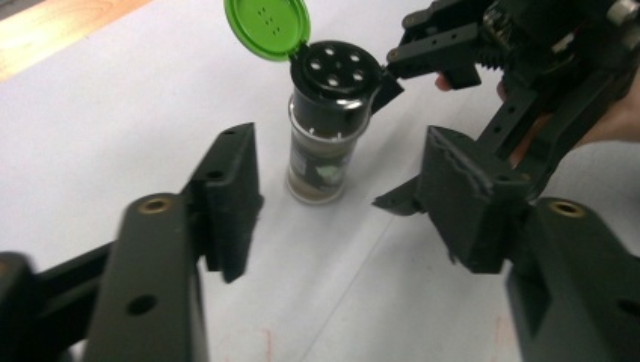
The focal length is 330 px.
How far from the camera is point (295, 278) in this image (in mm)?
201

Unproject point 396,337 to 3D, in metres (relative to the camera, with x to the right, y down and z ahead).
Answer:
(0.044, 0.091, 0.190)

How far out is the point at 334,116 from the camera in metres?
0.143

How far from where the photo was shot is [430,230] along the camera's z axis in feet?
0.741

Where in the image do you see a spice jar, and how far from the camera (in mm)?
(328,128), 152 mm

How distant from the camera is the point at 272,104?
0.264 metres

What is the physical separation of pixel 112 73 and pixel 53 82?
1.65 inches

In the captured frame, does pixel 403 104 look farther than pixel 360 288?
Yes

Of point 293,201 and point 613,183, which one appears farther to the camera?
point 613,183

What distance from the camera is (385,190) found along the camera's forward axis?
237 millimetres

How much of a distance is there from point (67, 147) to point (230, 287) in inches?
6.09

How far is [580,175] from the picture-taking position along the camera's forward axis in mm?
263

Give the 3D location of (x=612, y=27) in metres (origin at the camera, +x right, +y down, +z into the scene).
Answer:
(0.113, -0.060, 0.127)

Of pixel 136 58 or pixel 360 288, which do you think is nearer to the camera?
pixel 360 288

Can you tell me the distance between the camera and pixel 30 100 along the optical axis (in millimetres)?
242

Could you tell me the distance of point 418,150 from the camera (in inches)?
10.17

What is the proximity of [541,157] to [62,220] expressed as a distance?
26.5cm

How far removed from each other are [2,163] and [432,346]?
0.298 meters
